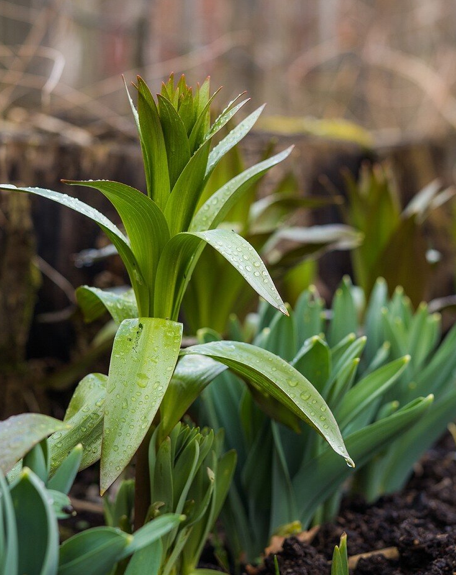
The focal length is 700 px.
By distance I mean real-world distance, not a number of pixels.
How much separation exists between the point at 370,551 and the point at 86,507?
32.0 inches

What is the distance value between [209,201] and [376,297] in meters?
0.82

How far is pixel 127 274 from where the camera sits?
91.0 inches

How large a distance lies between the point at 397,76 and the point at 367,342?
4.55 m

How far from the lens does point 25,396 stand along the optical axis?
212 cm

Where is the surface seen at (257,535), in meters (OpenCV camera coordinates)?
(0.06, 0.53, 1.50)

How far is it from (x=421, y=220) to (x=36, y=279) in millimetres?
1253

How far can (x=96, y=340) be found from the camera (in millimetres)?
1900

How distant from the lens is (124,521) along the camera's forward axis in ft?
4.51

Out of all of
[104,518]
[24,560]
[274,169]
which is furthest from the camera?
[274,169]

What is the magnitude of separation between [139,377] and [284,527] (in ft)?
1.96

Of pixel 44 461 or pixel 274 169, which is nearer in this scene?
pixel 44 461

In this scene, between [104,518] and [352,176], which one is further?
[352,176]

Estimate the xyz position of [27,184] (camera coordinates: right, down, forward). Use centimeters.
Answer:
(-64, -33, 219)

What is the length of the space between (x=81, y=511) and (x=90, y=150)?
3.77ft

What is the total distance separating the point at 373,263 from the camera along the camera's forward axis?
7.90 ft

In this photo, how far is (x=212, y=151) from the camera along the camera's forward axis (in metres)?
1.20

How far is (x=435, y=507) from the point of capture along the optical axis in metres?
1.57

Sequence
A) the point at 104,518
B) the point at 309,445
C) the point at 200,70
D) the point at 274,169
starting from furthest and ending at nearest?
1. the point at 200,70
2. the point at 274,169
3. the point at 104,518
4. the point at 309,445

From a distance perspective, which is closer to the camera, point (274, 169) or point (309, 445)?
point (309, 445)

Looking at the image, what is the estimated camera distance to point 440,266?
141 inches

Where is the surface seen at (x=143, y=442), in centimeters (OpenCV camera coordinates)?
(-15, 27, 123)

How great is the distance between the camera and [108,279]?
87.1 inches
